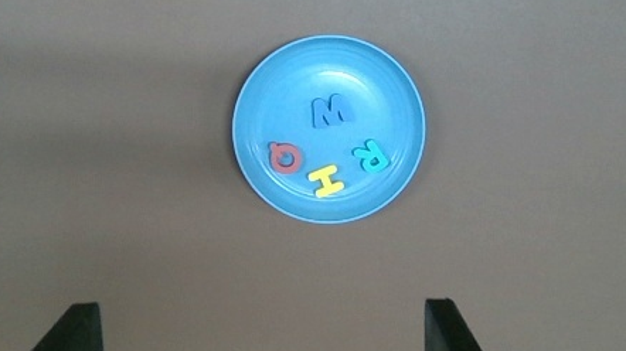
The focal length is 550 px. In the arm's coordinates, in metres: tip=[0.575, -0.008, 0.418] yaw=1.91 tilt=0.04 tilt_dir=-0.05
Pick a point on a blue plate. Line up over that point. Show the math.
Blue plate: pixel (330, 121)
Spot straight below the gripper: (292, 105)
Gap right in the image ~ 0.040 m
Gap up in the image ~ -0.017 m
Image right, in the arm's axes = (cos(yaw), sin(yaw)) = (cos(1.91), sin(1.91)) = (-0.333, 0.943)
Image up, in the arm's axes = (-sin(yaw), cos(yaw)) = (-0.943, -0.333)
Move = gap right * image right + gap up * image up = 0.040 * (-0.333, 0.943) + (-0.017) * (-0.943, -0.333) = (0.003, 0.043) m
Goal = tip + move = (0.575, -0.008) + (0.003, 0.043) = (0.578, 0.035) m
Distance to move = sqrt(0.003**2 + 0.043**2) = 0.043 m
Lined up to begin with (within 0.02 m)? 0.043 >= 0.02, so no
